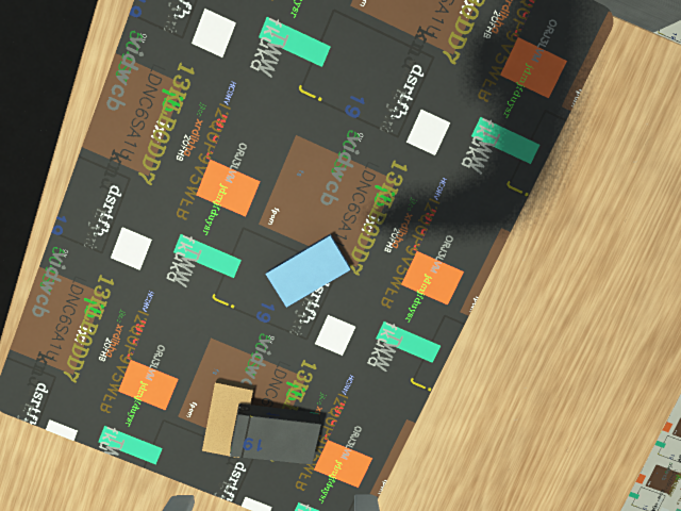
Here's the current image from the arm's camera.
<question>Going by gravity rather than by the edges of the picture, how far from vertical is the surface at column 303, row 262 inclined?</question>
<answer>90 degrees</answer>
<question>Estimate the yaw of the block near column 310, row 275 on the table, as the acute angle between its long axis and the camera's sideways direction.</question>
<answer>31 degrees</answer>
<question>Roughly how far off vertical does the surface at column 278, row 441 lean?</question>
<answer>81 degrees</answer>
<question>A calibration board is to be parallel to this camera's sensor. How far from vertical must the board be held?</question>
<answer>81 degrees</answer>
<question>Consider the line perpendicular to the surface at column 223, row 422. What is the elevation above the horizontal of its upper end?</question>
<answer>90 degrees</answer>
